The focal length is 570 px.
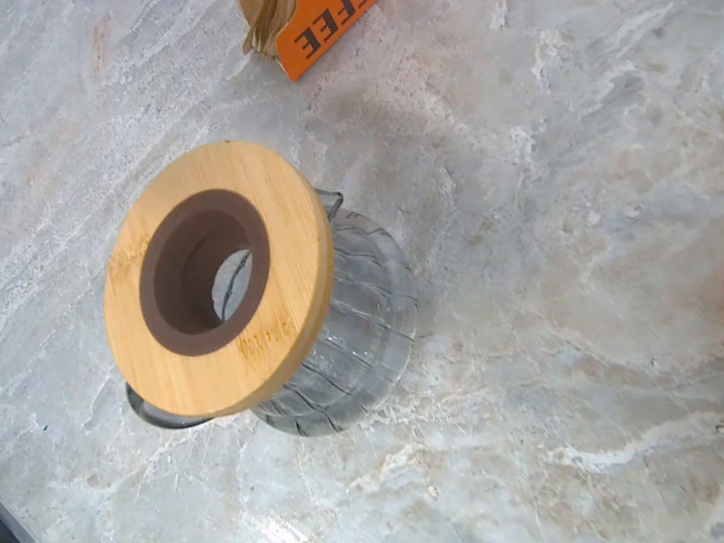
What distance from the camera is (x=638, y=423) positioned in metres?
0.239

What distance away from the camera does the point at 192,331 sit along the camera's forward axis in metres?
0.211

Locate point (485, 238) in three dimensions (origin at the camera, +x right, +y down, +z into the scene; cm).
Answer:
(6.0, -1.5, 28.7)

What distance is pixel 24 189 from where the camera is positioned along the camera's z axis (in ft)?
1.489

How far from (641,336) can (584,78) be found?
0.405ft

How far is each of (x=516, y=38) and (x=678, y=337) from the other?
16.5cm

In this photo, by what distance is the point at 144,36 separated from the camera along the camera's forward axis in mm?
438

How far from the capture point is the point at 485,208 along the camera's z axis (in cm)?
29.0

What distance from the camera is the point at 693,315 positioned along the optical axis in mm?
241

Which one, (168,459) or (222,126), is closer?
(168,459)

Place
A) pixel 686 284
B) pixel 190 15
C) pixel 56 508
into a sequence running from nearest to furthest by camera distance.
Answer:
pixel 686 284, pixel 56 508, pixel 190 15

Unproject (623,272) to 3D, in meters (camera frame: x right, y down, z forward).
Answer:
(0.116, 0.001, 0.256)

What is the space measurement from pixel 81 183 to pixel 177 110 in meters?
0.094

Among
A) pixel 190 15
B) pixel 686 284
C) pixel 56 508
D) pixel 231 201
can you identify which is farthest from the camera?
pixel 190 15

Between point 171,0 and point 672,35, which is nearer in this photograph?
point 672,35

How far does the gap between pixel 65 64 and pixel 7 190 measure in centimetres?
10.8

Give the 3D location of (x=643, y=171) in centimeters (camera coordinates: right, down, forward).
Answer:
(12.8, -4.2, 26.4)

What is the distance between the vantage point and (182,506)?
0.319m

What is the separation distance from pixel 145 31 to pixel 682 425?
42.8cm

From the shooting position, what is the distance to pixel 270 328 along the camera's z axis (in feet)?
0.637

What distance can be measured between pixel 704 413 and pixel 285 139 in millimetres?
260

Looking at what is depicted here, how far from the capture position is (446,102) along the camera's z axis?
1.035 ft

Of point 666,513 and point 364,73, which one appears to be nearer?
point 666,513
